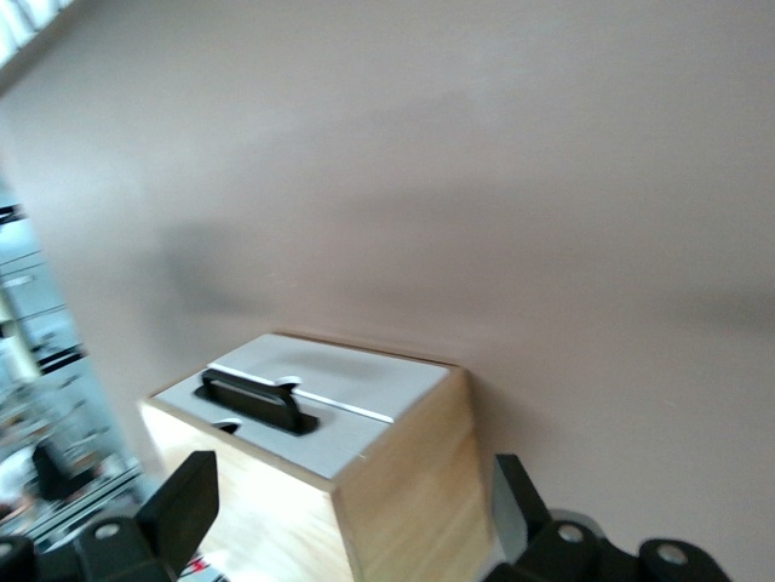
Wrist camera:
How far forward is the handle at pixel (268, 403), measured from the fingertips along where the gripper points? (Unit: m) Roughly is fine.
0.28
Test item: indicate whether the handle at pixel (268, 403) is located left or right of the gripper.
left
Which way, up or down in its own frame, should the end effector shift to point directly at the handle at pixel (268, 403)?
down
